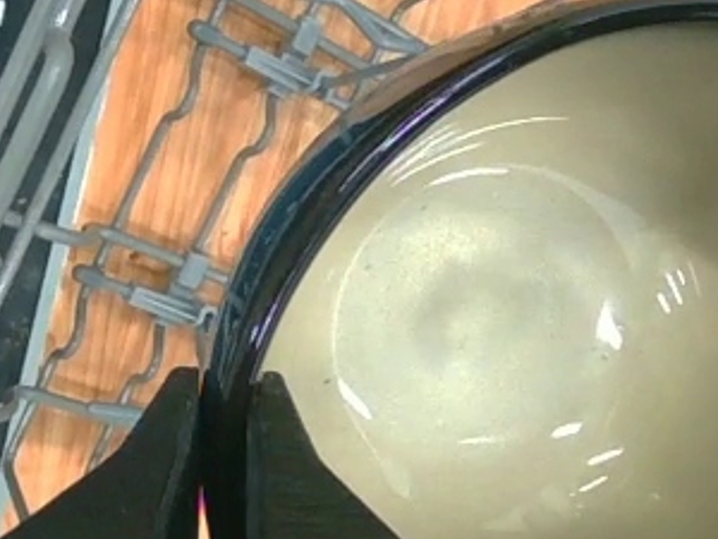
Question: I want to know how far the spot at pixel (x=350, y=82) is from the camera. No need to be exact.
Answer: Approximately 35cm.

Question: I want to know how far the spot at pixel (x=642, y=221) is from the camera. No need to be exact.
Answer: Approximately 18cm.

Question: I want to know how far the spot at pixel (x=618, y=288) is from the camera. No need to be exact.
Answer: Approximately 19cm.

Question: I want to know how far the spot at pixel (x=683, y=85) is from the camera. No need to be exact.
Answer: Approximately 15cm.

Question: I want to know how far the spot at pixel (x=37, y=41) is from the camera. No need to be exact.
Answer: Approximately 30cm.

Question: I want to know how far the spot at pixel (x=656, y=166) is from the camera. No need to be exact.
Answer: Approximately 17cm.

